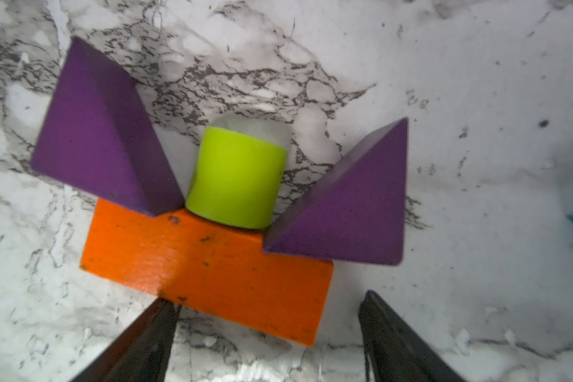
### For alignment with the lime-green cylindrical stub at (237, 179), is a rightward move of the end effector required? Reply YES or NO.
NO

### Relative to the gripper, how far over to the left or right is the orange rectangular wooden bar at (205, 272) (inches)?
Should be 0.9 in to the left.

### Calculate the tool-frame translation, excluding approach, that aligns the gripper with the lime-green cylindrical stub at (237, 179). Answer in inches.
Shift 0.5 in to the left and 1.9 in up.

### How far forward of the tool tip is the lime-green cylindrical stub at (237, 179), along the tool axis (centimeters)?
1.1 cm or so.

